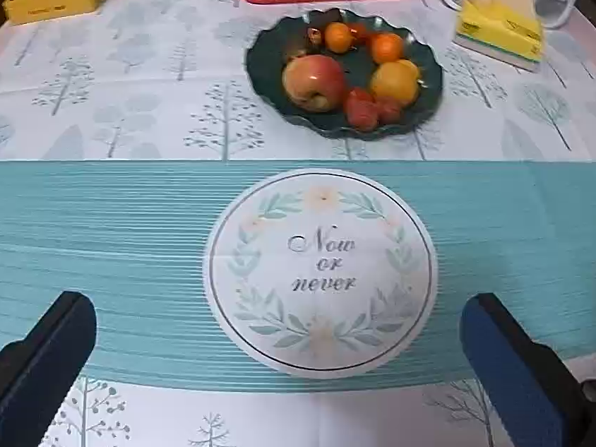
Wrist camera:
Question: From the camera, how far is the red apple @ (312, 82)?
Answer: 17.1 inches.

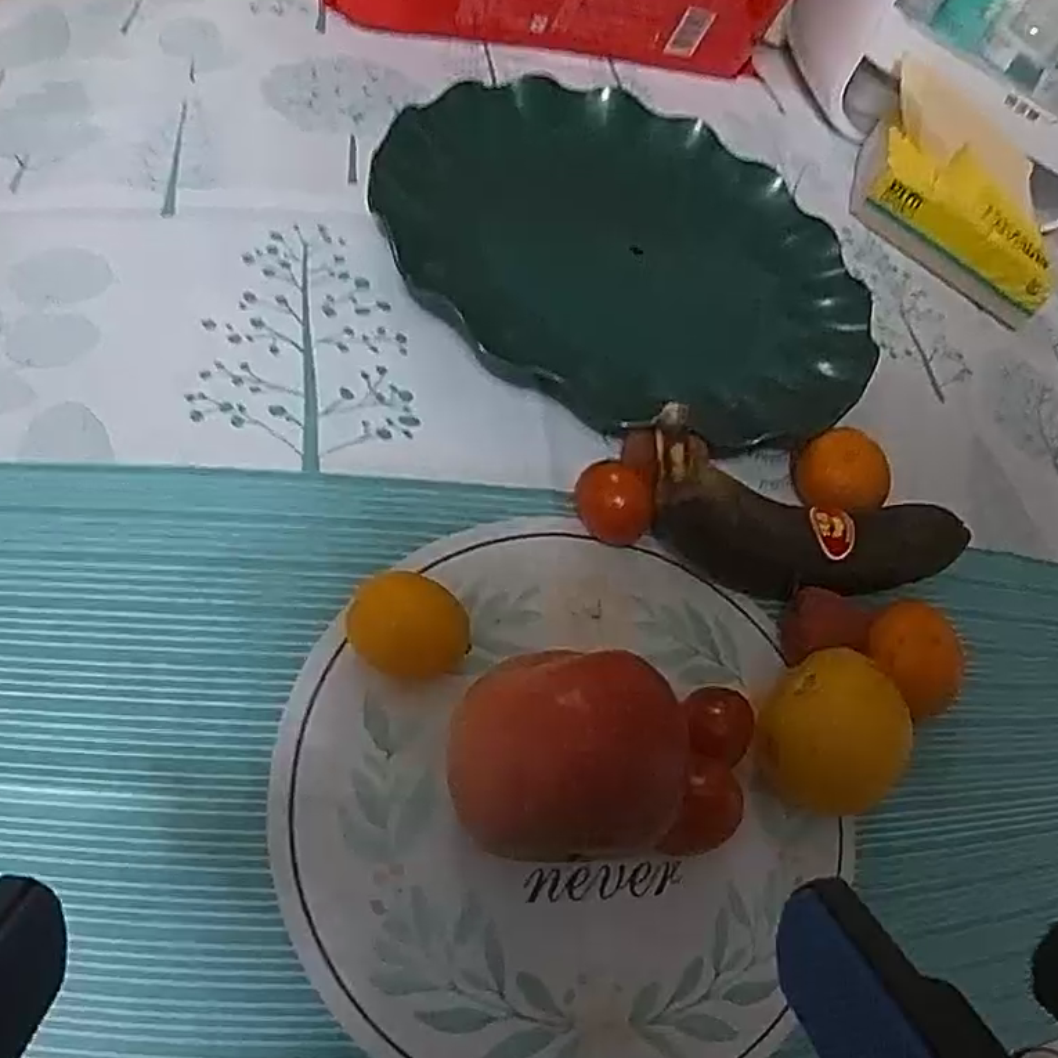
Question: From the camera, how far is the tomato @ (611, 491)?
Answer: 10.9 inches.

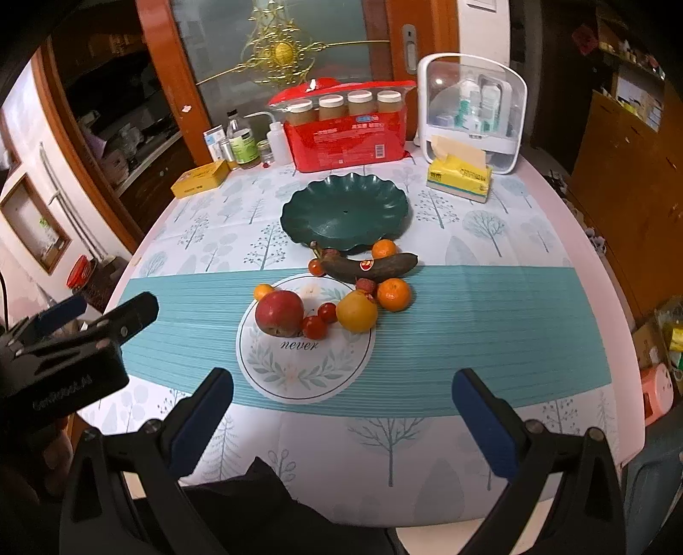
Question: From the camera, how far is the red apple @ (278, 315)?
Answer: 12.4 inches.

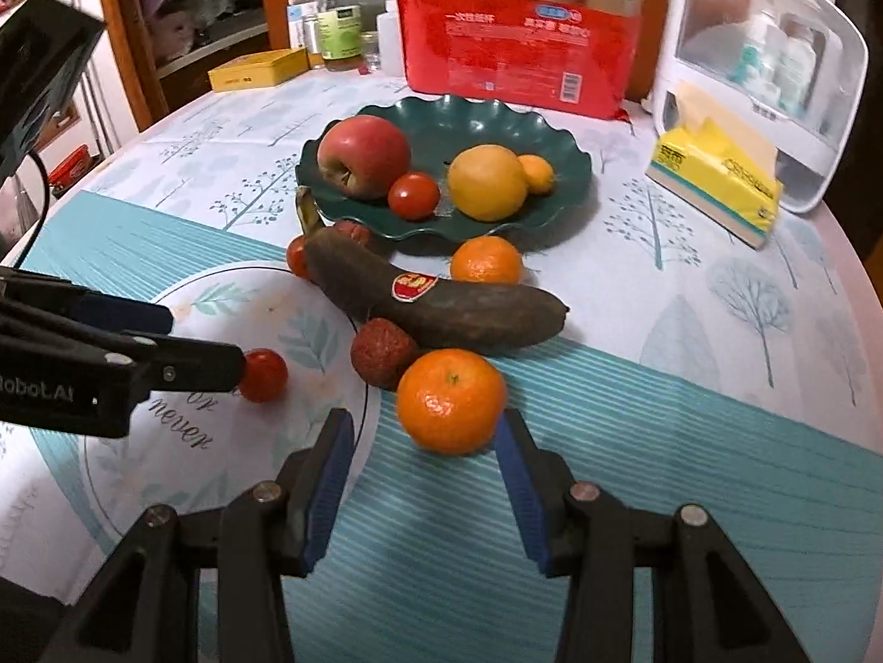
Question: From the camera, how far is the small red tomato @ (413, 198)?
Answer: 9.6 inches.

